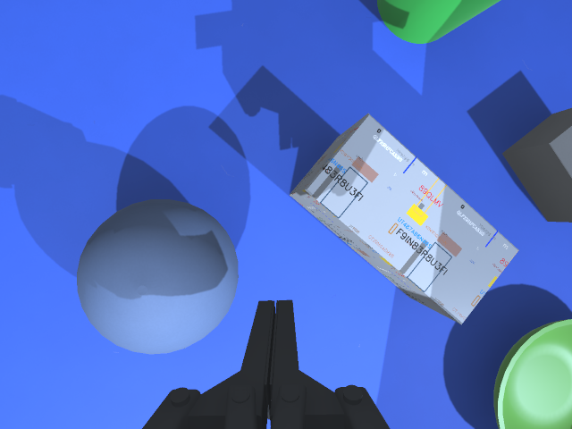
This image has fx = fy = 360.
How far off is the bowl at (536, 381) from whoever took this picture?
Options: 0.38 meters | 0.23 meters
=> 0.23 meters
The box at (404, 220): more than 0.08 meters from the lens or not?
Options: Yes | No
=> Yes
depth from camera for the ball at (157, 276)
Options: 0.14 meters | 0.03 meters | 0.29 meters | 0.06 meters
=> 0.14 meters
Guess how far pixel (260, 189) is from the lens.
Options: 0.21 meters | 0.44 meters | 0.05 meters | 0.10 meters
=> 0.21 meters
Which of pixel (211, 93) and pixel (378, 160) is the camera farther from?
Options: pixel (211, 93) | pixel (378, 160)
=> pixel (211, 93)
